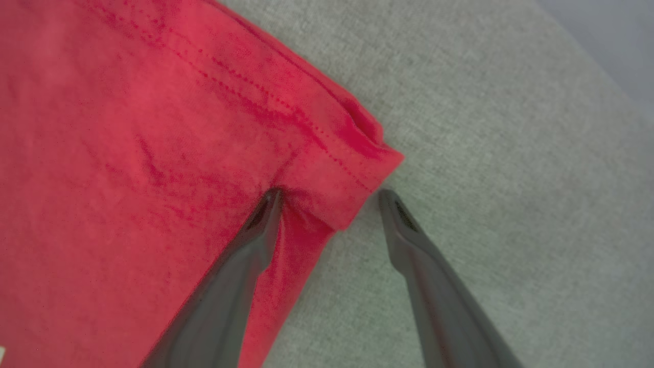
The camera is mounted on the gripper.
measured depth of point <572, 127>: 11 centimeters
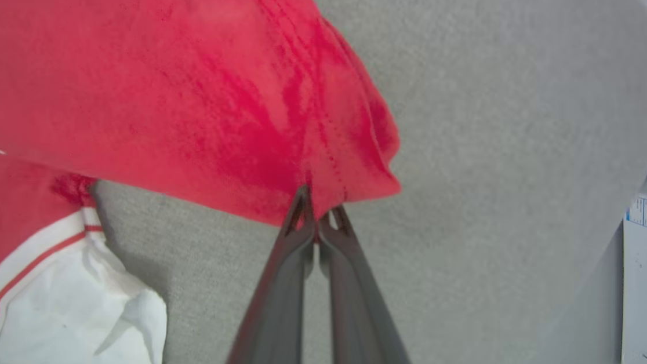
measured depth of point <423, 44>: 18 centimeters
